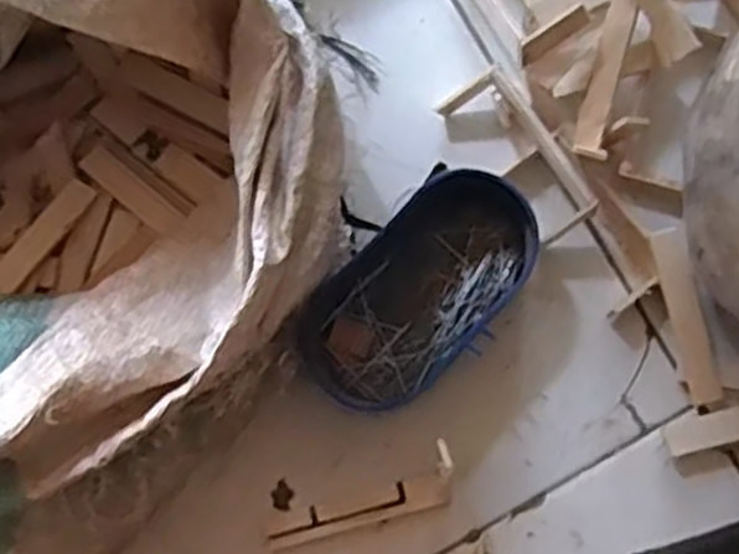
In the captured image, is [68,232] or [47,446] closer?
[47,446]

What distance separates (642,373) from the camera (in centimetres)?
54.3

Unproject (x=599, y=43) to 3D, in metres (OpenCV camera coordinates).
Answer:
(0.140, -0.141, 0.532)

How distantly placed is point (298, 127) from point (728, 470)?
322 mm

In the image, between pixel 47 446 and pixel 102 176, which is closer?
pixel 47 446

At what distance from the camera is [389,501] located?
538mm

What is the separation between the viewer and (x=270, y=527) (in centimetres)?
54.0

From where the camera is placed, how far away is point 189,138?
22.29 inches

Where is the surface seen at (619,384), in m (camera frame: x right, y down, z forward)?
(0.152, 0.066, 0.543)

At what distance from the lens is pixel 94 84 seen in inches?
23.01

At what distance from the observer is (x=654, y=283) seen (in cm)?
53.6

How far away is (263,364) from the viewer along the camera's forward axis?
0.528m

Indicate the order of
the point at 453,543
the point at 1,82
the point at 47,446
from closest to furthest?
1. the point at 47,446
2. the point at 453,543
3. the point at 1,82

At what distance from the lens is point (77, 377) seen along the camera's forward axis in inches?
17.35

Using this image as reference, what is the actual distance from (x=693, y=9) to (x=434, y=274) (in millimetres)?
252

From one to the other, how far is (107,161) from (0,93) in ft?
0.279

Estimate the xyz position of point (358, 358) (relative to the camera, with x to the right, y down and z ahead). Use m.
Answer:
(-0.006, 0.049, 0.551)

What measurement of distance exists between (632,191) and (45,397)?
353 millimetres

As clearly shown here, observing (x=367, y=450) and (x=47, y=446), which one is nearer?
(x=47, y=446)

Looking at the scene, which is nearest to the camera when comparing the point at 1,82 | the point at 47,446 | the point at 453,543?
the point at 47,446

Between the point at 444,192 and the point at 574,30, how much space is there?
0.416 feet

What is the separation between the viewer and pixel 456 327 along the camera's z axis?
0.550 metres

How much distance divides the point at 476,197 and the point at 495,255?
0.038 meters
